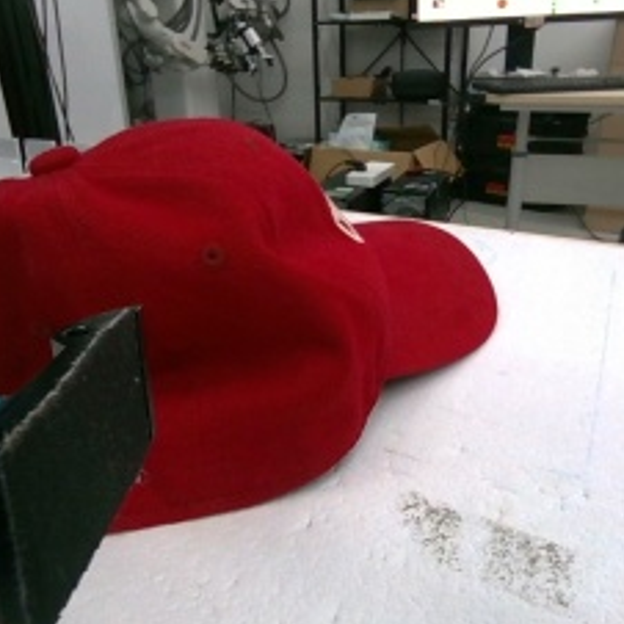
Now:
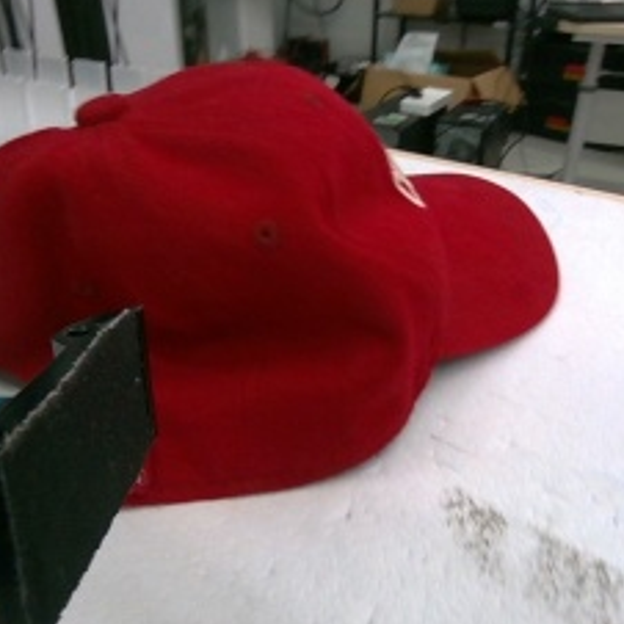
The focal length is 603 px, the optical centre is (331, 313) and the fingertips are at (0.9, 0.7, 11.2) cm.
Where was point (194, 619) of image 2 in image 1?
out of view
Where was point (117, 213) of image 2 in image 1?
[72, 244]
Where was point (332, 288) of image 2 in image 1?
[278, 303]
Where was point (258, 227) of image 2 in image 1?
[204, 251]
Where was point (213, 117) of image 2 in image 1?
[160, 160]
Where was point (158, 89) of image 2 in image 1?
[108, 143]
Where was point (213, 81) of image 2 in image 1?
[159, 133]
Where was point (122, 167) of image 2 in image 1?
[76, 204]
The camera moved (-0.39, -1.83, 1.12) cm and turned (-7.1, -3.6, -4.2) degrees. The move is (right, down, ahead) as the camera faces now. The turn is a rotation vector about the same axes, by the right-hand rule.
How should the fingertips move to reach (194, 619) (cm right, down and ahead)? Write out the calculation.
Match in image 1: out of view, so can't triangulate
Estimated depth ≈ 14.7 cm
Right of the camera = (x − centre x) × depth / focal length = (194 − 331) × 14.7 / 603 = -3.3 cm
Down from the camera = (y − centre y) × depth / focal length = (619 − 313) × 14.7 / 603 = 7.5 cm
From the fingertips = (right, down, depth) − fingertips = (-3.3, 7.5, 14.7) − (0.9, 0.7, 11.2) = (-4.2, 6.8, 3.5) cm
If I closed now, would that point be between the fingertips? no
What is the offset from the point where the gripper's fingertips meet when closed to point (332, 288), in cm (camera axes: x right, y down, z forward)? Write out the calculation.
Match in image 1: (278, 303)
Lens distortion: small
Corrected for the turn = (278, 303) rotated by (7.1, 3.6, 4.2) degrees = (319, 225)
Parallax in y = 225 − 288 = -63 px
Pixels from centre = 225 − 313 = -88 px
Depth = (focal length × move down − pixels from centre × move ahead) / parallax = (603 × (-1.83) − (-88) × 1.12) / (-63) = (-1103.49 − (-98.56)) / (-63) = -1004.93 / (-63) = 16.0 cm
Right of the camera = (x − centre x) × depth / focal length = (332 − 331) × 16.0 / 603 = 0.0 cm
Down from the camera = (y − centre y) × depth / focal length = (288 − 313) × 16.0 / 603 = -0.7 cm
From the fingertips = (right, down, depth) − fingertips = (0.0, -0.7, 16.0) − (0.9, 0.7, 11.2) = (-0.9, -1.4, 4.8) cm
If I closed now, would that point be between the fingertips? no
